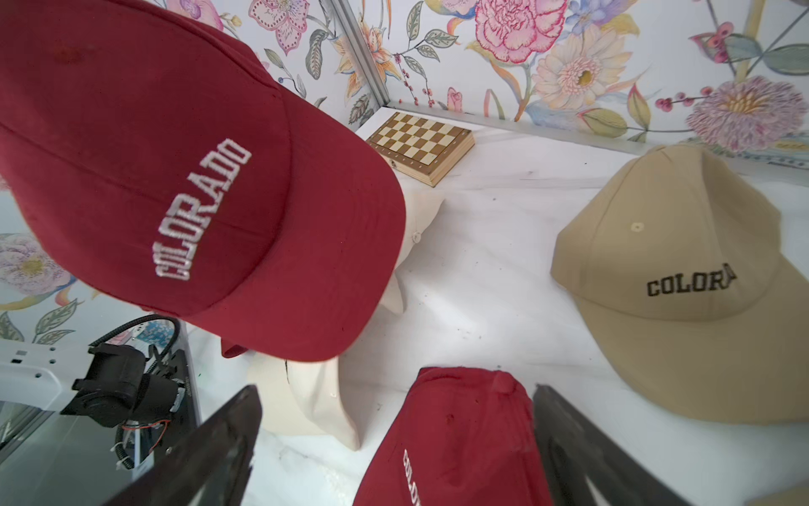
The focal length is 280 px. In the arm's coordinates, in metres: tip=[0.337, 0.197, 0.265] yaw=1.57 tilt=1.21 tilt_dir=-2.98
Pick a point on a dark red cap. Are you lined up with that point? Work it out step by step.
Dark red cap: at (122, 83)
Spot straight below the gripper: (473, 454)
Gap right in the picture ≈ -0.069 m
Gap up in the picture ≈ 0.083 m
Picture right, in the arm's axes = (cos(yaw), sin(yaw)) = (cos(1.57), sin(1.57)) = (0.001, 1.000)
Picture up, in the arm's axes = (-sin(yaw), cos(yaw)) = (-1.000, 0.001)
Move = gap right · picture right + gap up · picture up = -0.069 · (0.001, 1.000) + 0.083 · (-1.000, 0.001) = (-0.083, -0.069) m
New position = tip + move = (0.337, 0.197) + (-0.083, -0.069) = (0.254, 0.128) m
Distance to move = √((-0.083)² + (-0.069)²) = 0.108 m
Lined up (within 0.02 m)? 0.108 ≥ 0.02, so no
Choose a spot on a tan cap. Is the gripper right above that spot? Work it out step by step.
Tan cap: at (687, 289)
Spot straight below the gripper: (473, 454)
Gap right in the picture ≈ 0.190 m
Gap up in the picture ≈ 0.109 m
Picture right, in the arm's axes = (cos(yaw), sin(yaw)) = (cos(1.57), sin(1.57)) = (0.001, 1.000)
Picture up, in the arm's axes = (-sin(yaw), cos(yaw)) = (-1.000, 0.001)
Move = gap right · picture right + gap up · picture up = 0.190 · (0.001, 1.000) + 0.109 · (-1.000, 0.001) = (-0.109, 0.190) m
New position = tip + move = (0.337, 0.197) + (-0.109, 0.190) = (0.228, 0.387) m
Distance to move = √((-0.109)² + 0.190²) = 0.219 m
Lined up (within 0.02 m)? 0.219 ≥ 0.02, so no
